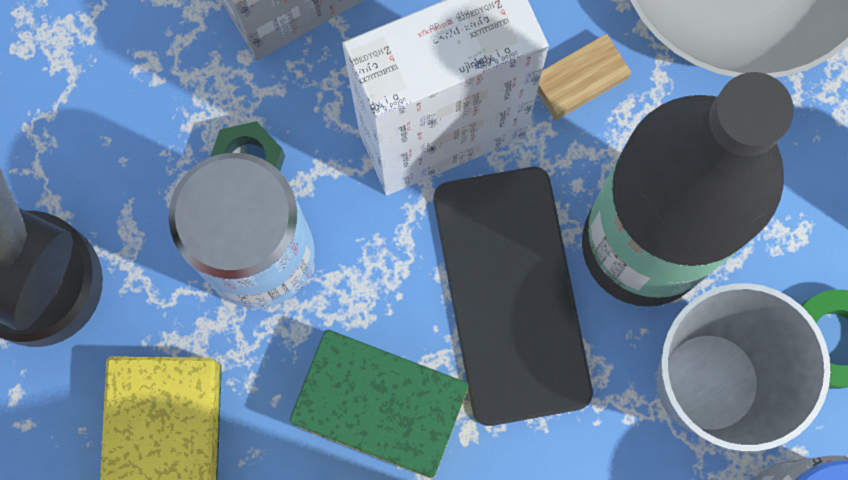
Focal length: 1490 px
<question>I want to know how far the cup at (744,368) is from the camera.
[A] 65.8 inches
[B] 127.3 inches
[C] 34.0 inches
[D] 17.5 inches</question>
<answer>C</answer>
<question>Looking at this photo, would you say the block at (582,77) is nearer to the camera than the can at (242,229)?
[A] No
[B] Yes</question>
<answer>A</answer>
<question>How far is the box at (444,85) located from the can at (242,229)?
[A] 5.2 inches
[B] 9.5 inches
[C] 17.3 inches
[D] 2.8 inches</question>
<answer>A</answer>
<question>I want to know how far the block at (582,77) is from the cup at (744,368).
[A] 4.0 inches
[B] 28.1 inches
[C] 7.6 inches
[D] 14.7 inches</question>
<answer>C</answer>
